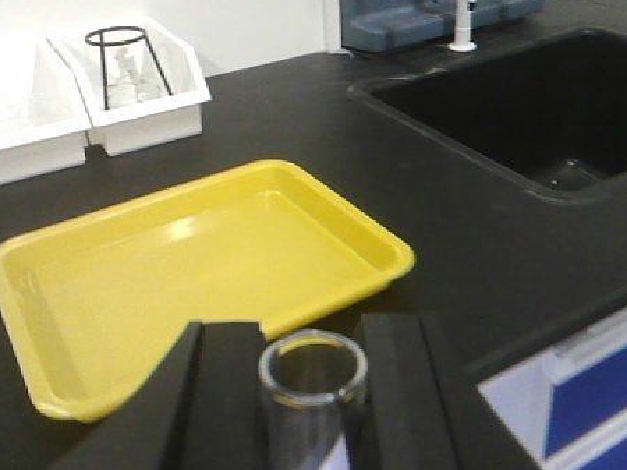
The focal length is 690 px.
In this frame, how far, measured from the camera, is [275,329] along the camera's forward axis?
540 mm

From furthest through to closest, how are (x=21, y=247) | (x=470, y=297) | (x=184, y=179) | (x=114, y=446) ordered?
(x=184, y=179) > (x=21, y=247) > (x=470, y=297) > (x=114, y=446)

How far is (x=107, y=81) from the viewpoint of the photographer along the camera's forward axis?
35.98 inches

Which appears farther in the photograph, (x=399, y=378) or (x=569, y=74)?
(x=569, y=74)

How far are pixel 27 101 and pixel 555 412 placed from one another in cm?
80.9

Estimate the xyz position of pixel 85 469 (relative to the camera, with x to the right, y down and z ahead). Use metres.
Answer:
(-0.026, 0.027, 0.081)

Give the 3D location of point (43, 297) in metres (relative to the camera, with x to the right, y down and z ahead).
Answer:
(-0.249, 0.058, 0.638)

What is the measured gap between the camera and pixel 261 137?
916mm

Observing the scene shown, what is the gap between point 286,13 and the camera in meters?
1.15

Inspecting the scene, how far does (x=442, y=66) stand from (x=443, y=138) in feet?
0.92

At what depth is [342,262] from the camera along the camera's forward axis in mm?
662

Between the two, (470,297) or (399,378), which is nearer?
(399,378)

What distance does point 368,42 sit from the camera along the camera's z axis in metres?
1.15

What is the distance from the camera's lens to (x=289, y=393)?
10.3 cm

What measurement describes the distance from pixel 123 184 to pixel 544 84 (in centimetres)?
79.1

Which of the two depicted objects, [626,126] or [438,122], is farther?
[626,126]

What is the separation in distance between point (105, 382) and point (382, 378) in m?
0.48

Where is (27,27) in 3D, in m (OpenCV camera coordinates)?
(-0.408, -0.297, 0.965)

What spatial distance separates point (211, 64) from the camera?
1.13 metres

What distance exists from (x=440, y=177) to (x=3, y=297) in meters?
0.48

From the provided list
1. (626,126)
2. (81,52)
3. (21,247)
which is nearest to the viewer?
(21,247)

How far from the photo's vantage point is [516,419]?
0.66 meters

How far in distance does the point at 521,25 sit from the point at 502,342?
2.904 feet
